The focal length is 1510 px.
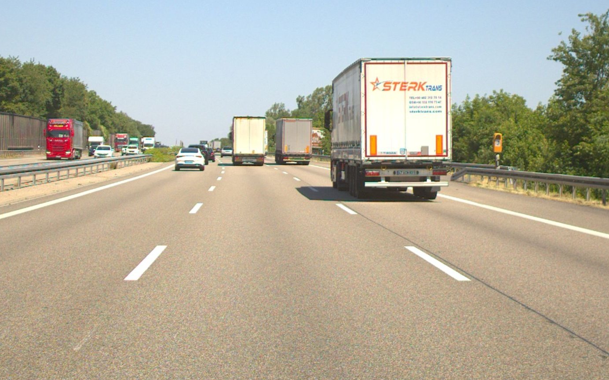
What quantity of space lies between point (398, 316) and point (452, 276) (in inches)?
165

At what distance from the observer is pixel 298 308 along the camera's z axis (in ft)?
46.1

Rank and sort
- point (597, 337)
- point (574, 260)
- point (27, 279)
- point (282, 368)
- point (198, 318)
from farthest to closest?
point (574, 260) → point (27, 279) → point (198, 318) → point (597, 337) → point (282, 368)

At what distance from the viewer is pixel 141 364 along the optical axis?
10.4 metres

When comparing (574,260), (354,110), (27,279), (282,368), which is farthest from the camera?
(354,110)

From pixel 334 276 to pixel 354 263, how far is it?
6.94ft

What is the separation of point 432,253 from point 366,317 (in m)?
8.14

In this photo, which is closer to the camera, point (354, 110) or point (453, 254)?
point (453, 254)

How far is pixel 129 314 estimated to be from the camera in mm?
13578

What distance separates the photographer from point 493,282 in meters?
17.0

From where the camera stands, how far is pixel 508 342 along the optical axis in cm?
1180

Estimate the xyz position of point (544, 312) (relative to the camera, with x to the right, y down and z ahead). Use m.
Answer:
(2.19, 1.11, 13.86)

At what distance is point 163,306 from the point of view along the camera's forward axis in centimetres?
1403

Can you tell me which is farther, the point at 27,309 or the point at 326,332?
the point at 27,309

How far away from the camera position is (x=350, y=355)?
35.7 feet

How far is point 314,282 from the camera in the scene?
1671 cm

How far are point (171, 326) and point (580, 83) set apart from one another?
168ft

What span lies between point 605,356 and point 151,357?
10.8ft

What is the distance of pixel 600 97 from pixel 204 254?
4365cm

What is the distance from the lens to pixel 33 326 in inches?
493

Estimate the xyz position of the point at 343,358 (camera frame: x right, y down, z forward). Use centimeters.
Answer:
(28, 121, 1088)

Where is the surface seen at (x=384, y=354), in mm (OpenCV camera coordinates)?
(584, 1191, 10981)

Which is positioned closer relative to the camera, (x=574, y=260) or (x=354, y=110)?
(x=574, y=260)
